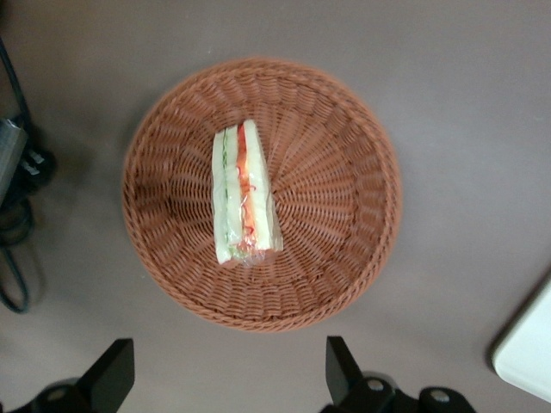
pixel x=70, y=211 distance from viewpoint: 42.0 centimetres
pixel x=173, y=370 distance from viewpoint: 47.2 centimetres
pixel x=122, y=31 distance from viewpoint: 36.5 centimetres
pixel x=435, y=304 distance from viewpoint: 42.8 centimetres
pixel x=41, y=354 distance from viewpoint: 47.5 centimetres
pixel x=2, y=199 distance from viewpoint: 35.5 centimetres
